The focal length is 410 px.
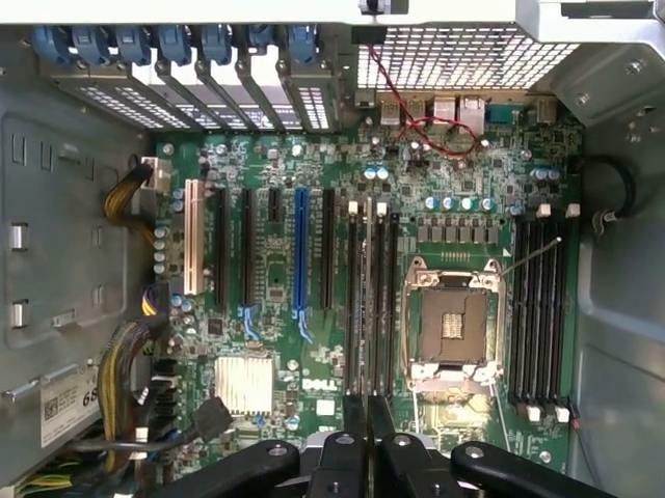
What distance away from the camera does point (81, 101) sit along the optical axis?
0.240m

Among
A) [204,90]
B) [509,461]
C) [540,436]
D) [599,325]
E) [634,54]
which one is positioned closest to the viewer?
[509,461]

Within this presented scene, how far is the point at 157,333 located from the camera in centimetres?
26.0

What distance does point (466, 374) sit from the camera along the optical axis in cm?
31.1

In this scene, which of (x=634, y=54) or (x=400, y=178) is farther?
(x=400, y=178)

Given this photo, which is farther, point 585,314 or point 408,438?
point 585,314

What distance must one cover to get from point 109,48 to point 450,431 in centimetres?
33.5

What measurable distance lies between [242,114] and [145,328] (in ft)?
0.494

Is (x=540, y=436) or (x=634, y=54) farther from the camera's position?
(x=540, y=436)

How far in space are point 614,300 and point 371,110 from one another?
0.213 m

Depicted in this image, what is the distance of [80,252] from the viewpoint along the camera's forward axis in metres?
0.245

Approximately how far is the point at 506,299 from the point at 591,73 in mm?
162

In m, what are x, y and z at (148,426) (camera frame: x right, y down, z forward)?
(-0.128, 0.121, 0.282)

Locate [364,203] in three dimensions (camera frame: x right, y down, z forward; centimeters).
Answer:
(2.4, -3.8, 30.7)

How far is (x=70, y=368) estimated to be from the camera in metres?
0.235

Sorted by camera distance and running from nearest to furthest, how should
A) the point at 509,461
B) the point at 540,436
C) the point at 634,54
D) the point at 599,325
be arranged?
the point at 509,461 < the point at 634,54 < the point at 599,325 < the point at 540,436

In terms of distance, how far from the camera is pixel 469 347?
1.020 ft

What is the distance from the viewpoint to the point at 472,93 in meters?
0.273

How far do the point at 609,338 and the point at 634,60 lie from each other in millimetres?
174

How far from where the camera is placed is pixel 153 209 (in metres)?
0.319

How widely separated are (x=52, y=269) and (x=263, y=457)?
0.639 feet

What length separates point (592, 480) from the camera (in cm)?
28.4

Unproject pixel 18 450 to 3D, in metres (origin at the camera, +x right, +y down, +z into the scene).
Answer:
(-0.159, 0.100, 0.205)
